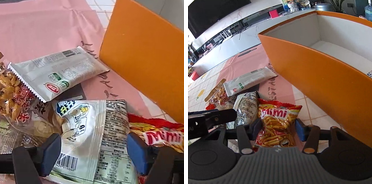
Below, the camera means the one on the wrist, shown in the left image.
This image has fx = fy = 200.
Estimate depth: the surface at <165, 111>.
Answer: The surface at <165, 111> appears at a camera distance of 27.6 cm.
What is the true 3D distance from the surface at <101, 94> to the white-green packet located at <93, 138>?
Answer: The real-world distance between the surface at <101, 94> and the white-green packet located at <93, 138> is approximately 10.0 cm.
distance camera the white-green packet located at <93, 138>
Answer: In this image, the depth of the white-green packet located at <93, 138> is roughly 17.9 cm.
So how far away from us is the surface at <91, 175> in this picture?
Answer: Relative to the camera, the surface at <91, 175> sits at a depth of 16.9 cm.
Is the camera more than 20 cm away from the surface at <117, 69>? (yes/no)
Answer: Yes.
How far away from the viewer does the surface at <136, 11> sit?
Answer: The estimated depth of the surface at <136, 11> from the camera is 22.4 cm.
